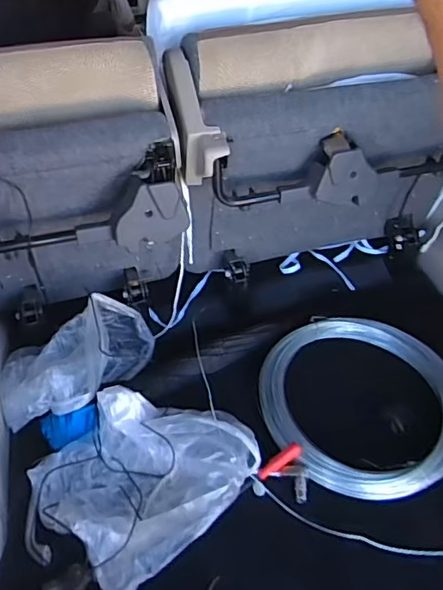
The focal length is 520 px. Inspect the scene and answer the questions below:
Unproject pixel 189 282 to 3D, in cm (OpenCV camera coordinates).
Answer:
(-8.8, -4.4, 139.0)

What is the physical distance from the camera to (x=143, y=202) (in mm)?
938

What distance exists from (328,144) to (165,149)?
0.341 m

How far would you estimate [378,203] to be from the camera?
54.73 inches

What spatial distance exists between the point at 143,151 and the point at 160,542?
669mm

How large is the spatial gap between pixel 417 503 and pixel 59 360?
75.9 cm

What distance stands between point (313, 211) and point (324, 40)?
1.464 feet

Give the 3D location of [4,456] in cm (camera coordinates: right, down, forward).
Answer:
(-41.9, 29.7, 105.0)

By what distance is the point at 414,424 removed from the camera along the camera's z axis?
1.215 metres

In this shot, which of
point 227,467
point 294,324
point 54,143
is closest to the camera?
point 54,143

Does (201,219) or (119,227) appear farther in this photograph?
(201,219)

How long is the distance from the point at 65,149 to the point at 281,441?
0.720 metres

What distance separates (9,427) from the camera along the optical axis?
3.559ft

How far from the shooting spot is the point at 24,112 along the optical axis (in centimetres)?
92.8

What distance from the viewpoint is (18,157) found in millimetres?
892

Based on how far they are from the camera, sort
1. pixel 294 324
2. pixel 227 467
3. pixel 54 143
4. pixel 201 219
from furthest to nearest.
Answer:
1. pixel 294 324
2. pixel 201 219
3. pixel 227 467
4. pixel 54 143

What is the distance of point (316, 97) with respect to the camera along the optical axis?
0.998 meters

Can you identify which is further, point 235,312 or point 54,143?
point 235,312

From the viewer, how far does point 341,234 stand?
4.696 feet

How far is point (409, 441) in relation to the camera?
1.207m

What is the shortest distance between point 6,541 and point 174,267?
0.633m

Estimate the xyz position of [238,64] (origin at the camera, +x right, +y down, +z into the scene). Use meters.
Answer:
(0.034, -0.485, 1.019)

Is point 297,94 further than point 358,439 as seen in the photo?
No
